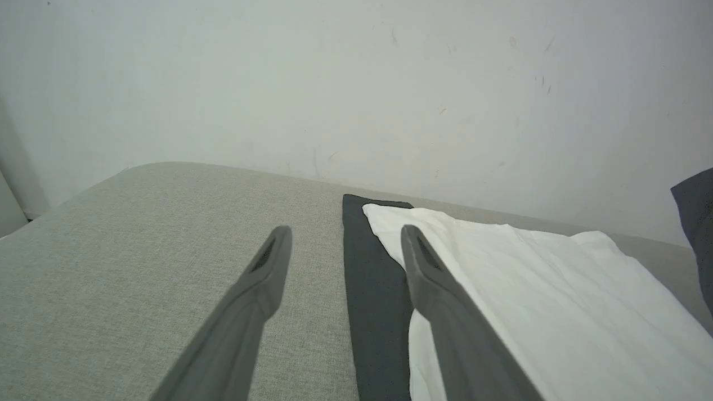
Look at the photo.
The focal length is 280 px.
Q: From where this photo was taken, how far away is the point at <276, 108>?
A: Its depth is about 0.540 metres.
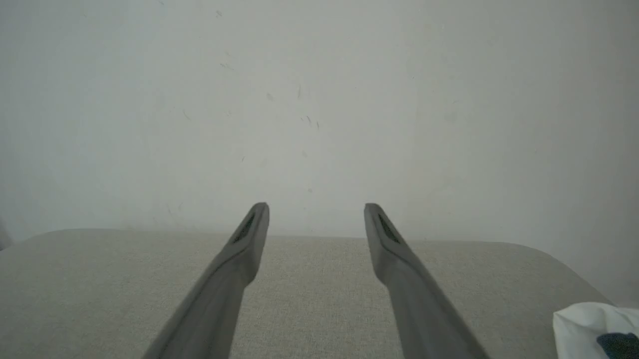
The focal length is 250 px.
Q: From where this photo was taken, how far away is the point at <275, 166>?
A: Its depth is about 0.557 metres.
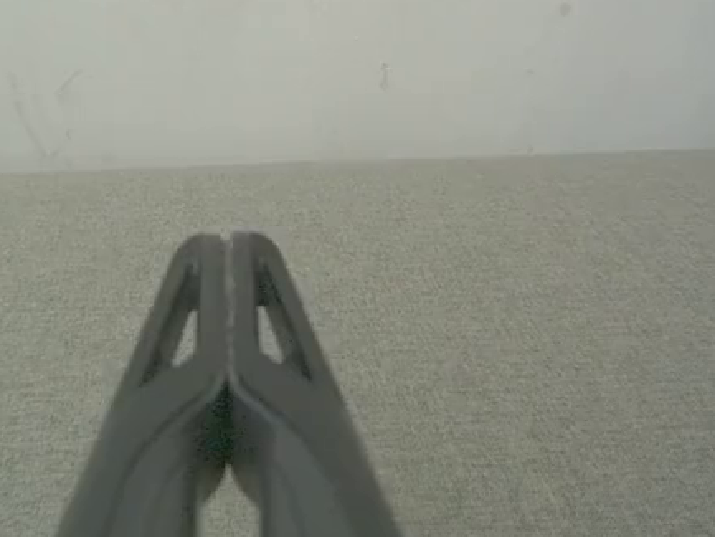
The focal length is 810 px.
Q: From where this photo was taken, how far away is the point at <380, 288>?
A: Its depth is about 0.338 metres.
